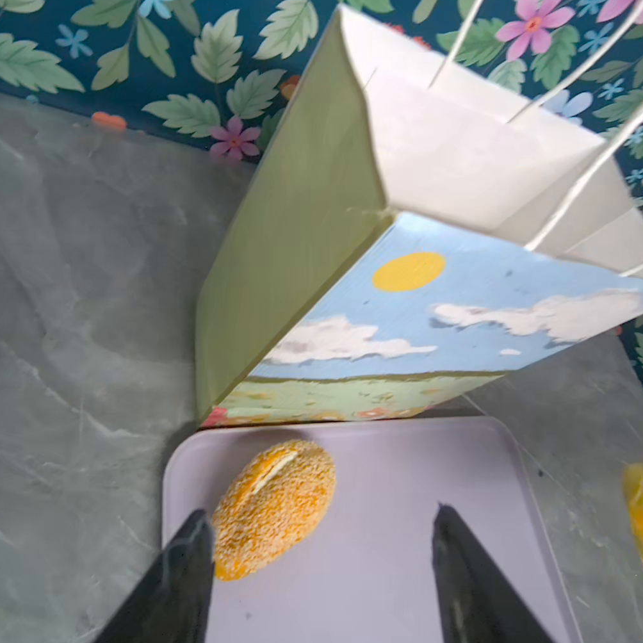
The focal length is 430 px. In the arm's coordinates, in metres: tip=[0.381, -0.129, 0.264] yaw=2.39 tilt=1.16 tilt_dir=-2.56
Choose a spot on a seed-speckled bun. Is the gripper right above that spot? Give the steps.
Seed-speckled bun: pixel (271, 508)
Spot straight below the gripper: (136, 596)
Gap right in the picture: about 0.067 m
Gap up in the picture: about 0.045 m
Picture right, in the arm's axes = (cos(yaw), sin(yaw)) = (cos(2.39), sin(2.39)) = (-0.731, 0.683)
Picture up, in the arm's axes = (-sin(yaw), cos(yaw)) = (-0.683, -0.731)
Move = gap right * picture right + gap up * picture up = 0.067 * (-0.731, 0.683) + 0.045 * (-0.683, -0.731) = (-0.080, 0.013) m
Goal = tip + move = (0.381, -0.129) + (-0.080, 0.013) = (0.301, -0.116) m
Distance to move = sqrt((-0.080)^2 + 0.013^2) = 0.081 m
Lined up (within 0.02 m)? 0.081 >= 0.02, so no
